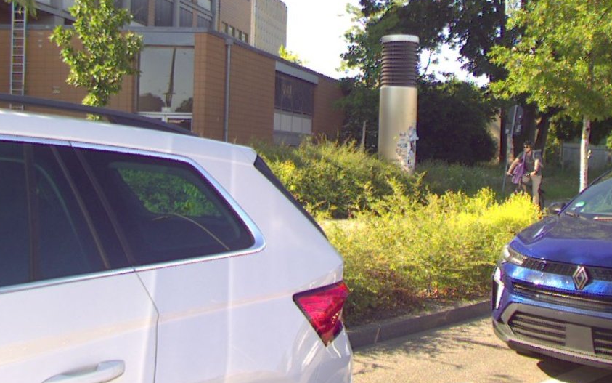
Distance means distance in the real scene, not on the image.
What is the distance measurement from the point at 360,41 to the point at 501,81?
35.9 feet

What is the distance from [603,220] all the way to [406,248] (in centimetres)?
262

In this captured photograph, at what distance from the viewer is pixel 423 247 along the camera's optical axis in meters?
7.90

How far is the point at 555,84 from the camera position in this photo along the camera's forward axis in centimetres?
1168

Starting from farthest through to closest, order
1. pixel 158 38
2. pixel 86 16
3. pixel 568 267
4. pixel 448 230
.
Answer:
pixel 158 38 → pixel 86 16 → pixel 448 230 → pixel 568 267

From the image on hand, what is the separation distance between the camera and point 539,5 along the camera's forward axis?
11166 mm

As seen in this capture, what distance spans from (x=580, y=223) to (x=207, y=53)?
1846 centimetres

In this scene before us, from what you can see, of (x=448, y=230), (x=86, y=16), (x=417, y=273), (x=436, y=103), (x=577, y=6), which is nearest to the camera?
(x=417, y=273)

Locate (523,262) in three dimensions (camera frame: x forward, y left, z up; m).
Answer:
(5.32, -1.54, -0.48)

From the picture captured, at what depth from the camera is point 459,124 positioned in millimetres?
42660

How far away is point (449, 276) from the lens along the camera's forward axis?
25.7 feet

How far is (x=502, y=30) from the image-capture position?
31.2 m

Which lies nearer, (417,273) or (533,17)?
(417,273)

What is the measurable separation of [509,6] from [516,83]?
122 cm

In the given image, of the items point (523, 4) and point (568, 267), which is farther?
point (523, 4)

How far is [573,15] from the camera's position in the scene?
11245 millimetres

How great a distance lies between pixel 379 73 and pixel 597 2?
10670mm

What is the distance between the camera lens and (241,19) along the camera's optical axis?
59.2 meters

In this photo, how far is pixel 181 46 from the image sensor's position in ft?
76.8

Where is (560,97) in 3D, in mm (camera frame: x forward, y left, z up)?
(11784, -4006, 1460)

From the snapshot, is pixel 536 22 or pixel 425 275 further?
pixel 536 22

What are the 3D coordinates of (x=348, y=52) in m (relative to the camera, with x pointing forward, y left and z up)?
(22.62, -1.27, 4.19)

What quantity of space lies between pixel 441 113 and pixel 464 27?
28.1 feet
